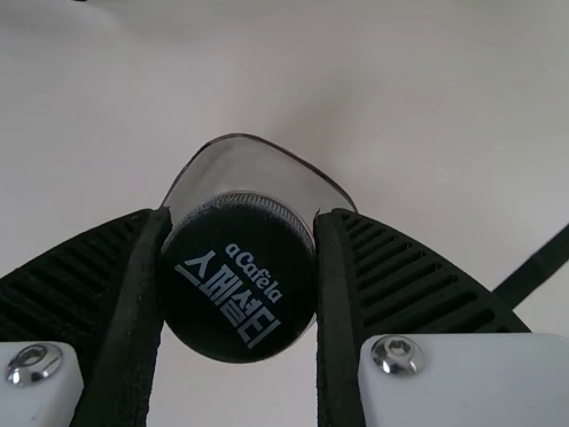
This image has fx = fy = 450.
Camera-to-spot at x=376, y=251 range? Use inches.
3.9 inches
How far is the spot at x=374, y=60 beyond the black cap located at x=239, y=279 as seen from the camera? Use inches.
7.6 inches
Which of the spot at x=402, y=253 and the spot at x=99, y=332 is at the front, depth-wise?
The spot at x=99, y=332
